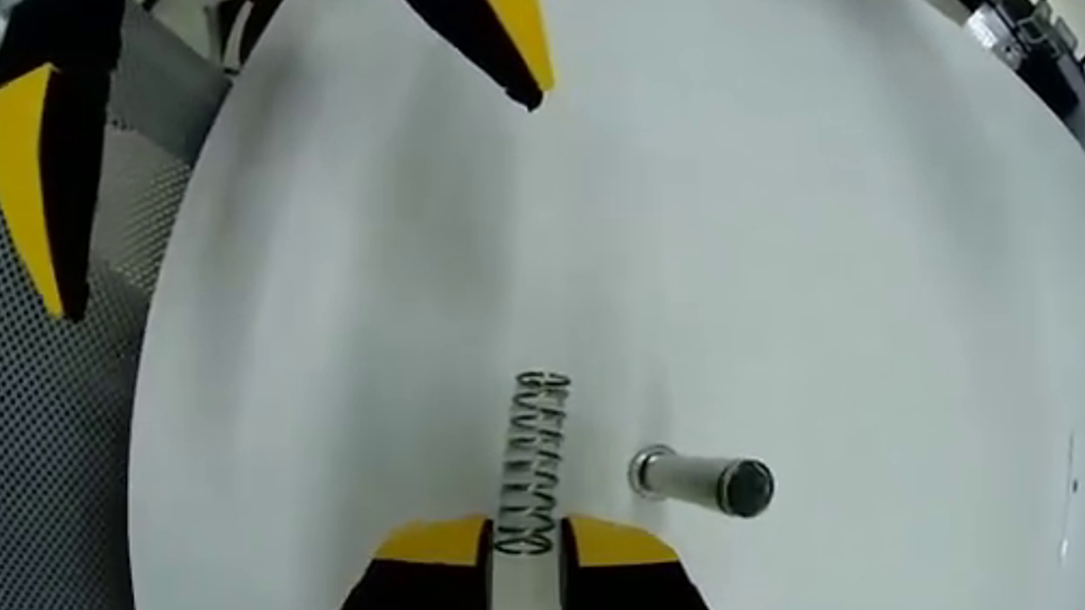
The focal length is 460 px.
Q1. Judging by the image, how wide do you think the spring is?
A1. 15 millimetres

